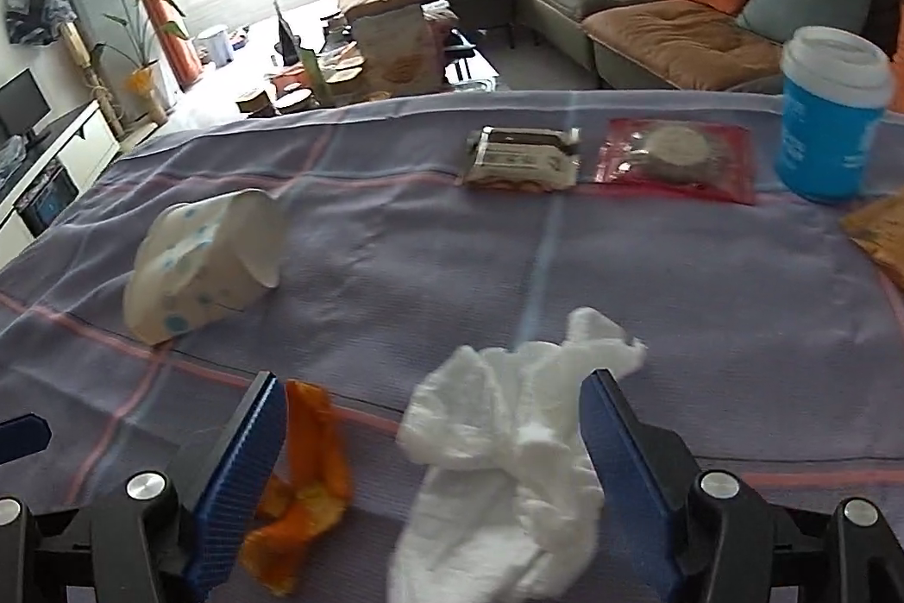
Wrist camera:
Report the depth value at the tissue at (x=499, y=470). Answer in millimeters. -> The camera is 155 millimeters from the tissue at (x=499, y=470).
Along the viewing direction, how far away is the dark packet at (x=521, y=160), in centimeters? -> Approximately 26.8 centimeters.
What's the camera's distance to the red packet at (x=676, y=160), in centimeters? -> The red packet at (x=676, y=160) sits about 24.5 centimeters away.
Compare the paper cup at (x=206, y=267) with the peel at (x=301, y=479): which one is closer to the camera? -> The peel.
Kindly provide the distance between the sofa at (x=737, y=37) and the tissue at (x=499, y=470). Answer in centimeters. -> Somewhere around 136.4 centimeters.
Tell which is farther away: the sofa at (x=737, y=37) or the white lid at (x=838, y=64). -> I'd go with the sofa.
